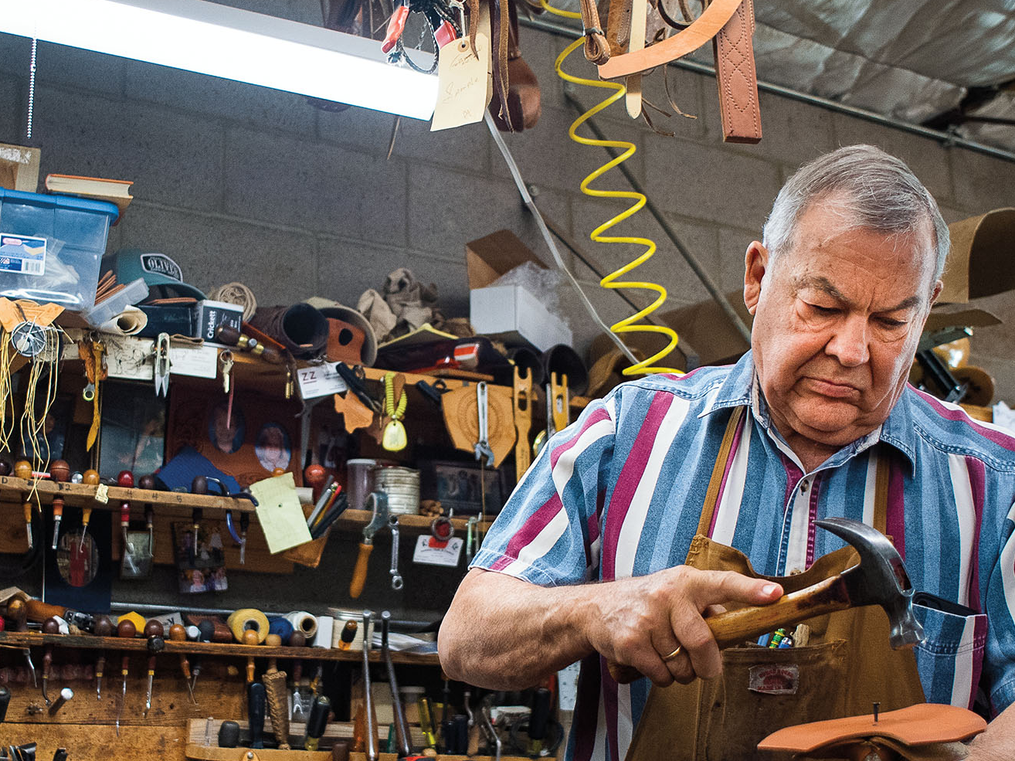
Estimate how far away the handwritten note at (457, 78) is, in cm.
197.2
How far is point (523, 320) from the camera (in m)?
3.477
